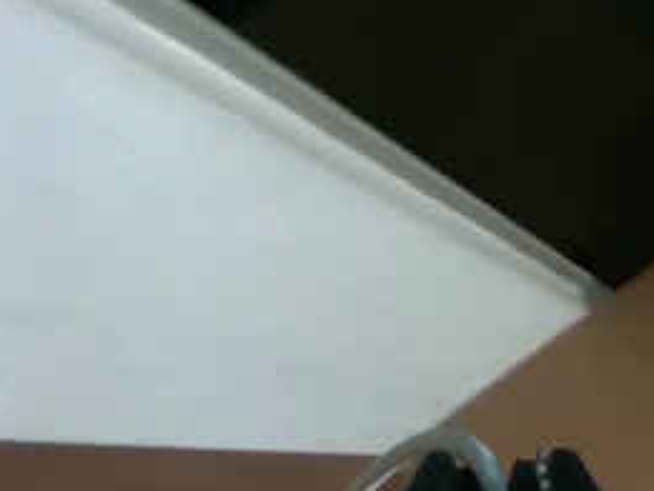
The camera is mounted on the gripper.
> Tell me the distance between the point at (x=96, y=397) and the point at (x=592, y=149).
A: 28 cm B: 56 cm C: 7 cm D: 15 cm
B
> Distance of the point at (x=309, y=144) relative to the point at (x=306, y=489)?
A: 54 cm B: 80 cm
A
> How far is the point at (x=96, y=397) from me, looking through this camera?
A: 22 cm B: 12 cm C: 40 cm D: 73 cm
D
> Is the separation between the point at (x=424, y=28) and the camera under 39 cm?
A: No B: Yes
A
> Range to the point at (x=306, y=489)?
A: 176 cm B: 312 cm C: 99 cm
C
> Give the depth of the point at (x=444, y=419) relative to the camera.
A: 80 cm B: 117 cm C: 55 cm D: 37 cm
B
